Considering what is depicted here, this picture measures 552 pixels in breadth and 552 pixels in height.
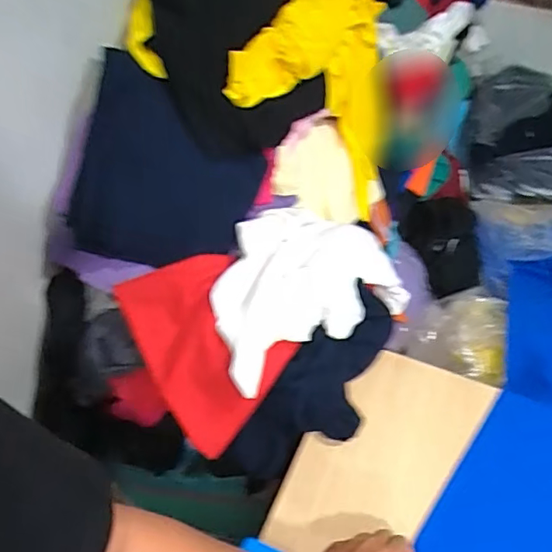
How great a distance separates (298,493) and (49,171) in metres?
0.562

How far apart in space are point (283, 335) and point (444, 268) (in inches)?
33.15

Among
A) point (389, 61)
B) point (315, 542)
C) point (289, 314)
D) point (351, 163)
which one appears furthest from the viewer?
point (389, 61)

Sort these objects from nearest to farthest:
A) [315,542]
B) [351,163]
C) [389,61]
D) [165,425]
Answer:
[315,542]
[165,425]
[351,163]
[389,61]

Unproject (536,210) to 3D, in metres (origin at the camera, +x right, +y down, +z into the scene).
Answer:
(0.766, -0.194, 1.594)

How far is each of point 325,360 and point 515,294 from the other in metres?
0.564

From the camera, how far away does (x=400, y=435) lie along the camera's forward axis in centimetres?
76.1

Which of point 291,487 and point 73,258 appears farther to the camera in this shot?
point 73,258

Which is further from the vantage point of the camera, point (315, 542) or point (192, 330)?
point (192, 330)

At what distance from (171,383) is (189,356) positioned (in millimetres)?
46

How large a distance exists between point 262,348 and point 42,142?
1.373 feet

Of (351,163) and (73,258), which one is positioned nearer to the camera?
(73,258)

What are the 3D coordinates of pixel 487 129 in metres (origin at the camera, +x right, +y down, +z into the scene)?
(0.693, -0.479, 1.791)

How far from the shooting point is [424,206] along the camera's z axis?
1.406 m

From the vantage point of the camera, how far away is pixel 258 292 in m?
0.811

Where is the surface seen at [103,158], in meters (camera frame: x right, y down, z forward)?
(-0.303, -0.206, 1.000)

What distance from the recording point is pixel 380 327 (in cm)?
83.2

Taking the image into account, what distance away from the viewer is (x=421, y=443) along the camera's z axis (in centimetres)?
75.4

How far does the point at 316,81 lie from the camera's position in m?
0.857

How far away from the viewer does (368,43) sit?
1065mm

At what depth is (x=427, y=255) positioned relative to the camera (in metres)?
1.457

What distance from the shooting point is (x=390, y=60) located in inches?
55.19

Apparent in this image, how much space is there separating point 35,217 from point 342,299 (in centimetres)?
46.8
